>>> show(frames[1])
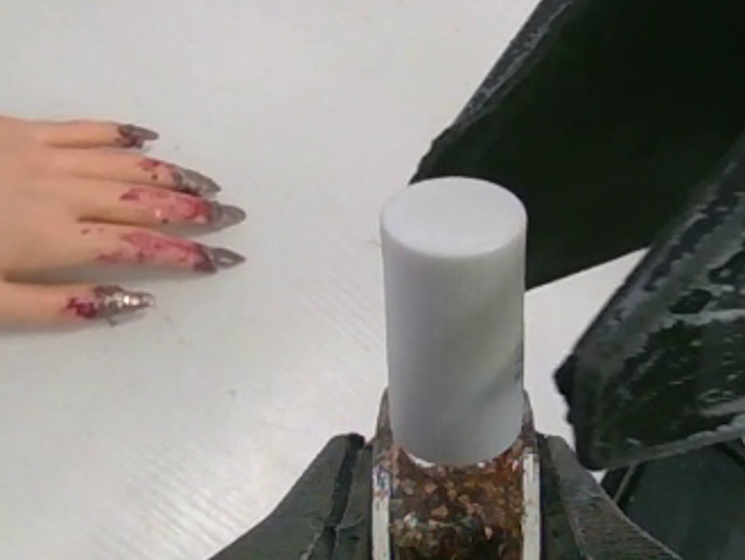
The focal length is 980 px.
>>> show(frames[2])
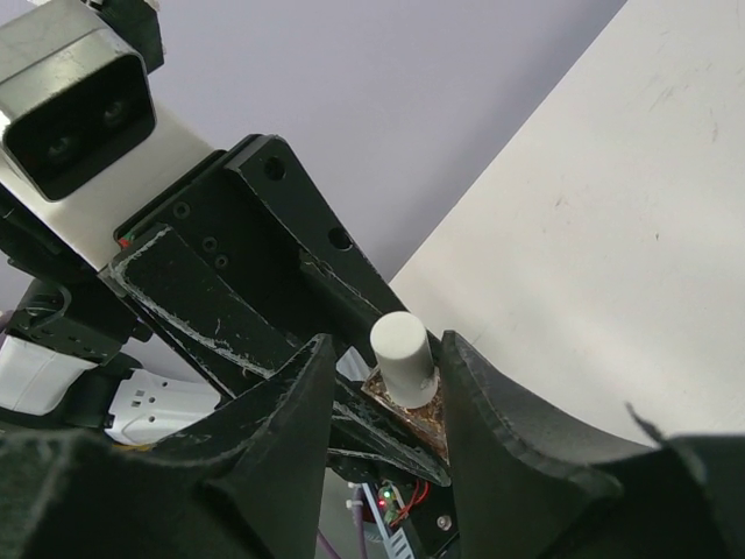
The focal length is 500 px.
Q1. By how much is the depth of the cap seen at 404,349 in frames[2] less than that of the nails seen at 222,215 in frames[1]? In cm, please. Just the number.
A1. 33.4

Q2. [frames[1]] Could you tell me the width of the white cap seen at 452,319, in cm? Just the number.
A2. 1.5

